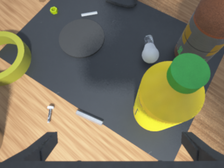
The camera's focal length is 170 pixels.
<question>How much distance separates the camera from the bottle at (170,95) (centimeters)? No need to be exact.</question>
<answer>14cm</answer>
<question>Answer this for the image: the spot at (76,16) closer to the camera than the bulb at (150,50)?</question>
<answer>nope</answer>
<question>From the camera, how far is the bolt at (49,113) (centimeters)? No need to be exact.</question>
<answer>28cm</answer>
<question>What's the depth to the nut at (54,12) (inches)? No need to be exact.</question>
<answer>14in</answer>
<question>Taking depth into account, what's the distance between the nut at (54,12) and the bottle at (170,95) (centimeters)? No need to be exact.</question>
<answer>31cm</answer>
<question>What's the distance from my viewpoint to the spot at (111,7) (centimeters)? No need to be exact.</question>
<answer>35cm</answer>
